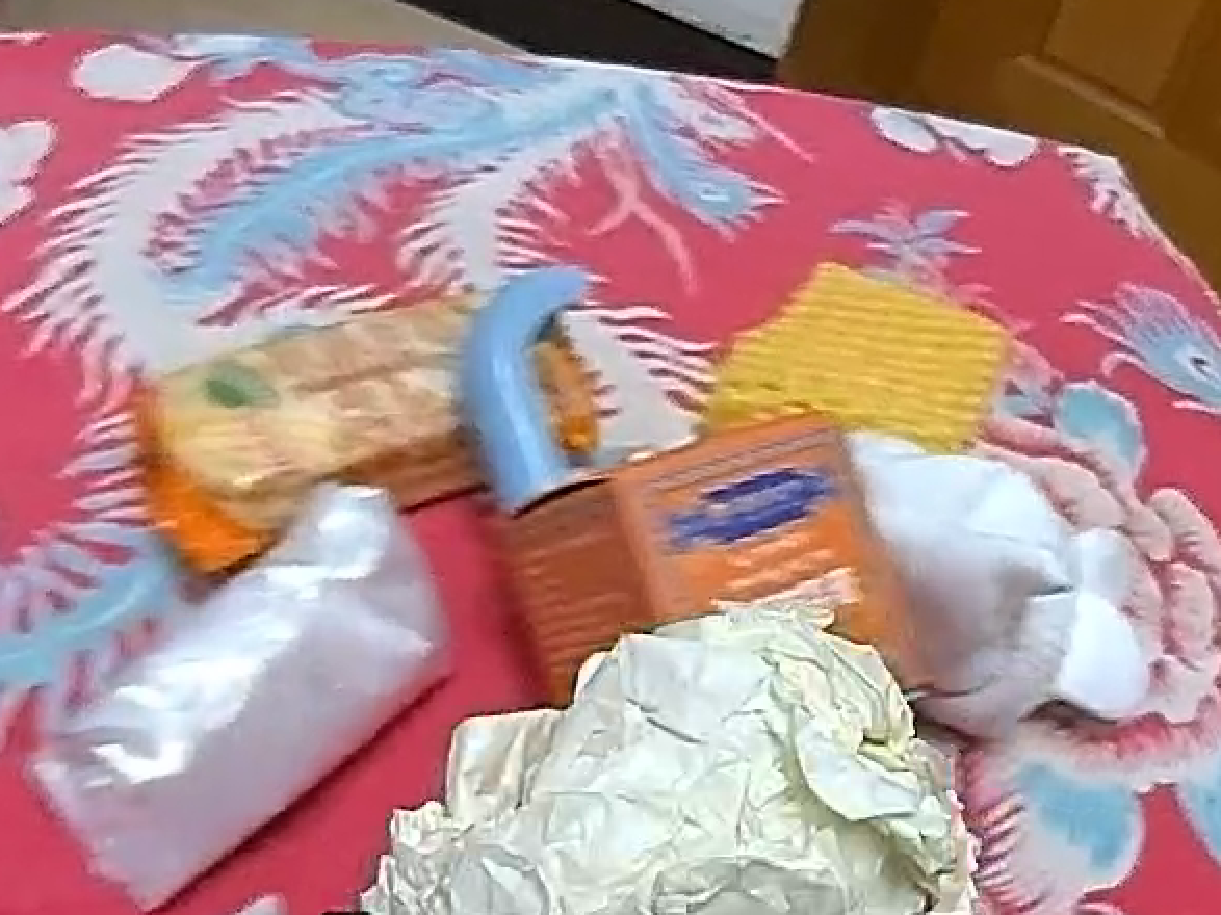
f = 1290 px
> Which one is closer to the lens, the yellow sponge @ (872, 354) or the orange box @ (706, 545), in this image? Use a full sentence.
Of the yellow sponge @ (872, 354) and the orange box @ (706, 545), the shallower in depth is the orange box.
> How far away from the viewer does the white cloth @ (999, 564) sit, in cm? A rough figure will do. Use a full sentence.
The camera is separated from the white cloth @ (999, 564) by 20 cm.
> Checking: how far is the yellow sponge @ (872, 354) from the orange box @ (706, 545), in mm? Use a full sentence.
The straight-line distance between the yellow sponge @ (872, 354) and the orange box @ (706, 545) is 134 mm.
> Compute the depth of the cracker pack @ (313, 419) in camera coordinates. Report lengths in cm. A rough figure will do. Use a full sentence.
The estimated depth of the cracker pack @ (313, 419) from the camera is 24 cm.
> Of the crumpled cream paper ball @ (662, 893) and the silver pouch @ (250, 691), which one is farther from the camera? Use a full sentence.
Comparing how far the silver pouch @ (250, 691) and the crumpled cream paper ball @ (662, 893) are from the camera, the farther is the silver pouch.
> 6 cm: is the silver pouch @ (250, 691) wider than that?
no
